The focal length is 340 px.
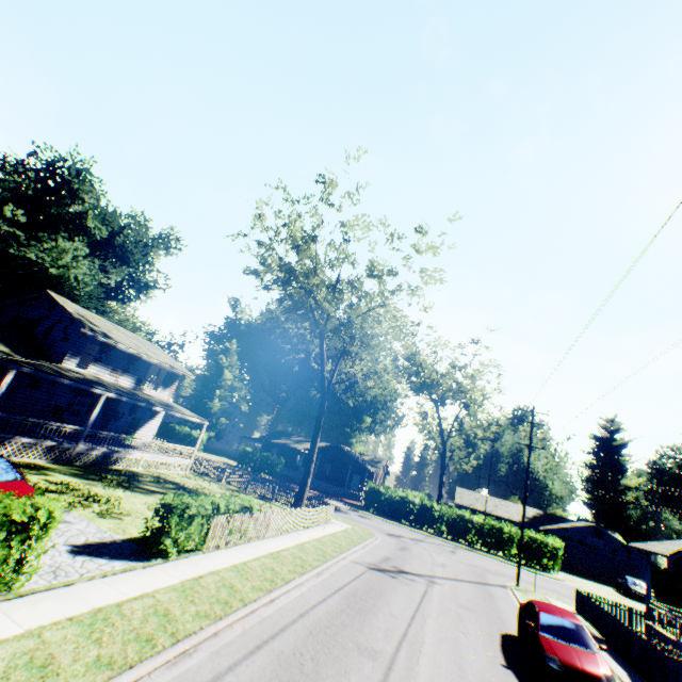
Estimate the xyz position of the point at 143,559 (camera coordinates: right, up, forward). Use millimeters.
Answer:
(-6037, -6688, 10414)

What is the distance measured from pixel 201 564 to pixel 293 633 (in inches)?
160

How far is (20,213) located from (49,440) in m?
29.4

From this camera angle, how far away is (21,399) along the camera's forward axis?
21.3 metres

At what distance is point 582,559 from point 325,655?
153 ft

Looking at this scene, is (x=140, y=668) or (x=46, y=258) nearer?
(x=140, y=668)

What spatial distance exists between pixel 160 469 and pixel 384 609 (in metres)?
20.7

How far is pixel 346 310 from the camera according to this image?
24.2 m

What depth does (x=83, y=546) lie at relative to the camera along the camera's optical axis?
33.3 ft

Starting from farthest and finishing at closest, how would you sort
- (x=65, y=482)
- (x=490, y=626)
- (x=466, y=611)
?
(x=65, y=482)
(x=466, y=611)
(x=490, y=626)

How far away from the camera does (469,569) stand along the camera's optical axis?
76.3ft

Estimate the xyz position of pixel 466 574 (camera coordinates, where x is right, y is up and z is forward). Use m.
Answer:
(7.88, -14.72, 21.45)

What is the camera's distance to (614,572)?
38844 mm

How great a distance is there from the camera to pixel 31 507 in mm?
7141

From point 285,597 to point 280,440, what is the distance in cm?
4941

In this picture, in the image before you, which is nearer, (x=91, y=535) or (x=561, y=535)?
(x=91, y=535)

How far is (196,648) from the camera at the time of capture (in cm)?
714

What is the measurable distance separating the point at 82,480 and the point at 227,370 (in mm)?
40208

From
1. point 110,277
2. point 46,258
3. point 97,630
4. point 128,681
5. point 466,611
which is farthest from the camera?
point 110,277

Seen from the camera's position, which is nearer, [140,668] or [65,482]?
[140,668]

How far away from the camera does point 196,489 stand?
2319 cm

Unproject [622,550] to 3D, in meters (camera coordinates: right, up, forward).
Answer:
(32.52, -24.16, 39.34)

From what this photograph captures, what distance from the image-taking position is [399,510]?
38.5m
